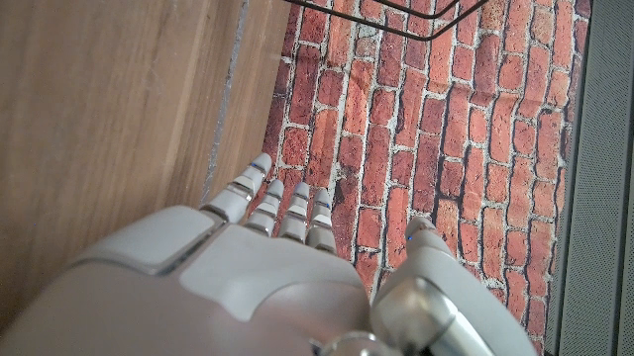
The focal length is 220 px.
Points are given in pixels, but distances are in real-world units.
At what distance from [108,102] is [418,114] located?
59.6 centimetres

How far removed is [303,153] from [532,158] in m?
0.616

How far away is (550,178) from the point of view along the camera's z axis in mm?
598

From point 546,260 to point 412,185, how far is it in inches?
16.20

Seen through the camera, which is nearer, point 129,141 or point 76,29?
point 76,29

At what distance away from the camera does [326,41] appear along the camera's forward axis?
0.546m

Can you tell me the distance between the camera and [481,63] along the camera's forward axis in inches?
23.44

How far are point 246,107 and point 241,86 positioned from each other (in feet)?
0.142

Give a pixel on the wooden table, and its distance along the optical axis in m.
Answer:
[100,130], 0.114 m

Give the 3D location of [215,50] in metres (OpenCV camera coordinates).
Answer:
(-0.102, -0.121, 0.215)

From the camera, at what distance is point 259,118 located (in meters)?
0.431

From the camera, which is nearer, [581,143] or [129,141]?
[129,141]

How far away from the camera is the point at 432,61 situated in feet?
1.901

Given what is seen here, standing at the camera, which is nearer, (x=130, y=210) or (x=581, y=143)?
(x=130, y=210)

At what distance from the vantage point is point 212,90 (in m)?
0.224

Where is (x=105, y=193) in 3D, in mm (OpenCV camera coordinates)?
(-121, 4, 125)

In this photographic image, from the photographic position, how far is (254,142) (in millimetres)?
429

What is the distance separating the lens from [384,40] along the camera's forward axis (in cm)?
56.2
